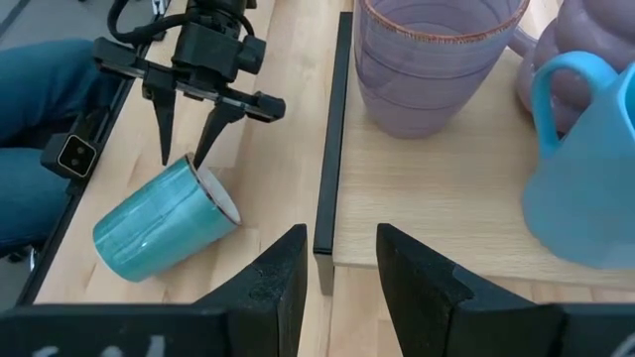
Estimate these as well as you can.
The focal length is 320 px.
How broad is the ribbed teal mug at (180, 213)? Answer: approx. 8.1 centimetres
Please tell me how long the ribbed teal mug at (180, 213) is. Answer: approx. 14.3 centimetres
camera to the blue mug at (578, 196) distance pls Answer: approx. 16.3 centimetres
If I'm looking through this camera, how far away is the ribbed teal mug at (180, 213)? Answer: approx. 30.9 centimetres
